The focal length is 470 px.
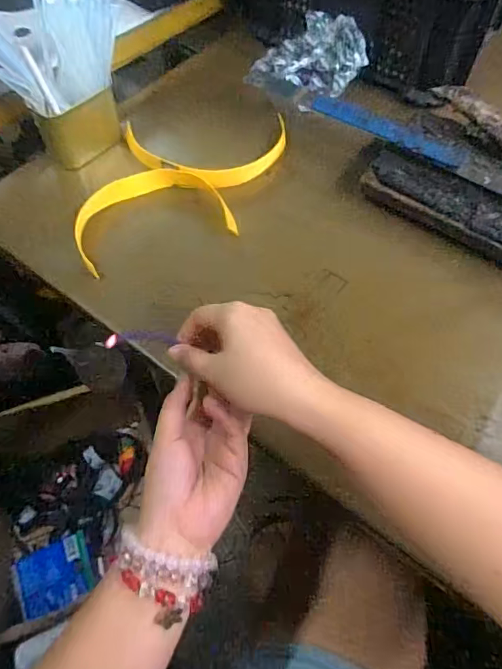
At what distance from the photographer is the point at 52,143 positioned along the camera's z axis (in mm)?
561

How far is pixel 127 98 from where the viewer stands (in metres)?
0.704

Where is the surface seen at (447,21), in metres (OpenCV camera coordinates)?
(0.253, -0.407, 0.559)

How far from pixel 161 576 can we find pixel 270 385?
0.136 meters

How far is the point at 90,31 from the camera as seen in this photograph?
0.490 metres

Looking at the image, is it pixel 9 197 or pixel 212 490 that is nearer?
pixel 212 490

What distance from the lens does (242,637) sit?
0.445m

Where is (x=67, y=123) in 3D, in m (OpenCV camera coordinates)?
(-0.228, -0.265, 0.558)

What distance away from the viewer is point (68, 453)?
1.118 metres

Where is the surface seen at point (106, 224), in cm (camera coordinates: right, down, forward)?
(-17.2, -13.4, 54.6)

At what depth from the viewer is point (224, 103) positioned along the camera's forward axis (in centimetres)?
71.9

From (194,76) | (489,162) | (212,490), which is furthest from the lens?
(194,76)

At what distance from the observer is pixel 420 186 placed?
513 mm

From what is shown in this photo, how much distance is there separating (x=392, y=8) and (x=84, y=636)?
754mm

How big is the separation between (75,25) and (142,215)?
0.216 m

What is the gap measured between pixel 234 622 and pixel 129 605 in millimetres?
177

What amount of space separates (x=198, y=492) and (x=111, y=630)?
9.1 cm

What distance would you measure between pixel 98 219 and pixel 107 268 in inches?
2.34

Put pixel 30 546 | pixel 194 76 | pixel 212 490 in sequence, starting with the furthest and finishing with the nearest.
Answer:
pixel 30 546
pixel 194 76
pixel 212 490

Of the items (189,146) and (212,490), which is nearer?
(212,490)

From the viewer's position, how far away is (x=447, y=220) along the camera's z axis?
50.0 cm

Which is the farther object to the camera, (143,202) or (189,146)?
(189,146)

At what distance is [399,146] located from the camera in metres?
0.517
